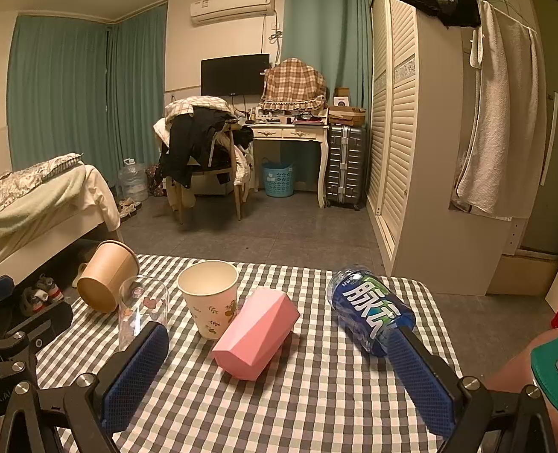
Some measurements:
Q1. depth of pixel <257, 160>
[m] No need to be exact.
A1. 2.66 metres

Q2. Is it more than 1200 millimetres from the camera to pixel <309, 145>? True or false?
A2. true

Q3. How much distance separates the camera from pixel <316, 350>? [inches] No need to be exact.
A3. 11 inches

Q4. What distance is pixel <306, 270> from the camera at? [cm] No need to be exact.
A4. 44 centimetres

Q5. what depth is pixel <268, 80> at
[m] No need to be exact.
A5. 2.24 metres

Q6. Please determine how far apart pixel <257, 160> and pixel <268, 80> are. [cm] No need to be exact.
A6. 84 centimetres

